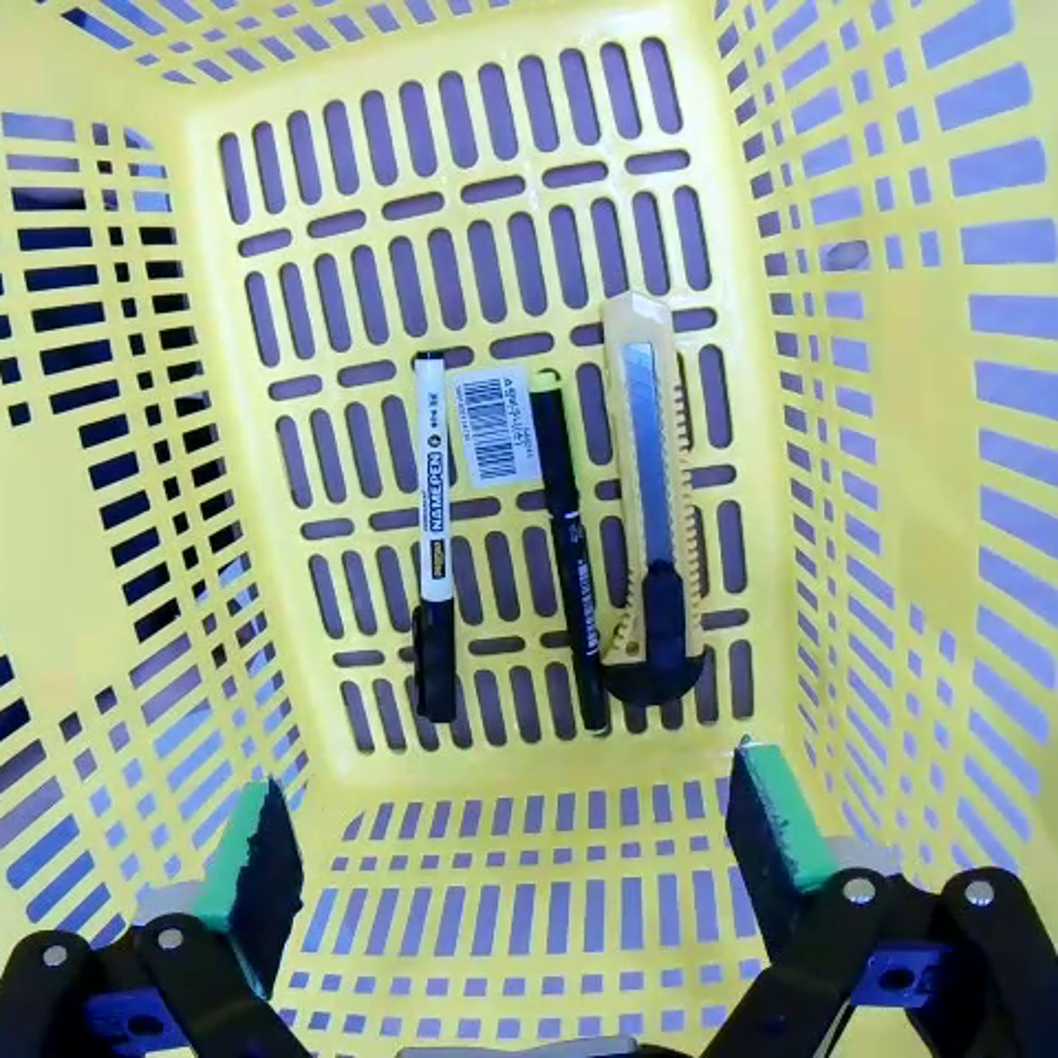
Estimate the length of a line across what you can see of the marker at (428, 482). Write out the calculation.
Physical size ~ 13.8 cm
Opposite edges: (424, 354), (436, 722)
Apparent size = sqrt((436 - 424)**2 + (722 - 354)**2) = 368 px
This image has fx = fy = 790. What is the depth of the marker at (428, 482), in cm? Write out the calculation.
Depth = focal length * physical size / apparent size = 790 * 13.8 / 368 = 29.6 cm
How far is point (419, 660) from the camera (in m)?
0.299
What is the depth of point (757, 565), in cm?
28.0
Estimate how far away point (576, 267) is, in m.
0.258
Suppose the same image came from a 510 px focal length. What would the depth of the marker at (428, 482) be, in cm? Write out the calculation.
Depth = focal length * physical size / apparent size = 510 * 13.8 / 368 = 19.1 cm
